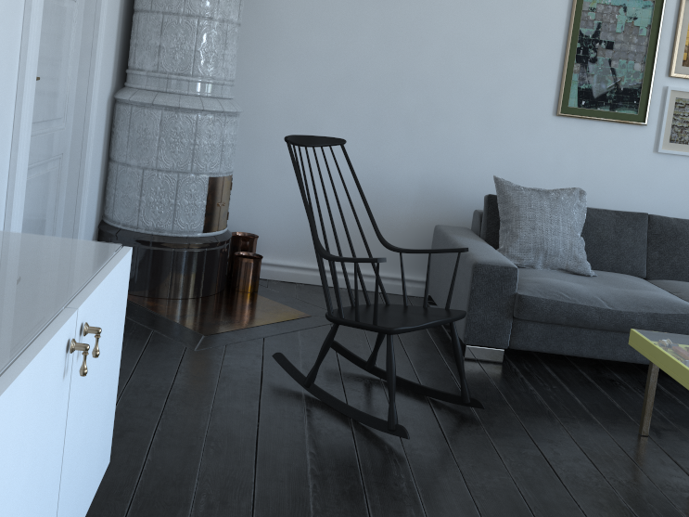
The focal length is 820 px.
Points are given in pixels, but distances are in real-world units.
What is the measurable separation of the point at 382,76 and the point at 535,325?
177cm

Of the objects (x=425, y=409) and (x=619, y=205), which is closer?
(x=425, y=409)

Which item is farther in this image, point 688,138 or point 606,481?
point 688,138

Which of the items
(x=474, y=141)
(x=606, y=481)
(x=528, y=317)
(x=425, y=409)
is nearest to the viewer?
(x=606, y=481)

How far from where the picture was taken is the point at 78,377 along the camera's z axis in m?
1.73

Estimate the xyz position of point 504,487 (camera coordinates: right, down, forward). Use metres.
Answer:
(0.52, 0.74, 2.84)

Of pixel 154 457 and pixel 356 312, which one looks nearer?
pixel 154 457

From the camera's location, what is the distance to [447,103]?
16.3 ft

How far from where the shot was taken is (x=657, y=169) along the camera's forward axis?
5.14 meters

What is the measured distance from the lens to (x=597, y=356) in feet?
13.5

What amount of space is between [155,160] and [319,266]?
1.38m

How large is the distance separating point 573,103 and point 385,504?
320 cm

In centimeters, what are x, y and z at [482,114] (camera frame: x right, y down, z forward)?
(85, -88, 499)

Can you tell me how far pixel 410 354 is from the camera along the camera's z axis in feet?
13.3

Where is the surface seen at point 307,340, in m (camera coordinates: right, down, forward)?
(-0.18, 0.39, 4.04)

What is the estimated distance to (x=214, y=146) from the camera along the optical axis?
14.2 feet

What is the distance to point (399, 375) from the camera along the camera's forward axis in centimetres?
374

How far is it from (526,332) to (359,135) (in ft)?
5.27

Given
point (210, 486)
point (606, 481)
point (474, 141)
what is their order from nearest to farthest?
point (210, 486), point (606, 481), point (474, 141)

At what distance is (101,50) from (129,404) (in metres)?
1.75

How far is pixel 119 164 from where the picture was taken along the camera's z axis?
4321 mm

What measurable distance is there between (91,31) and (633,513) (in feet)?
9.66

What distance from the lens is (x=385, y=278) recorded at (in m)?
5.14
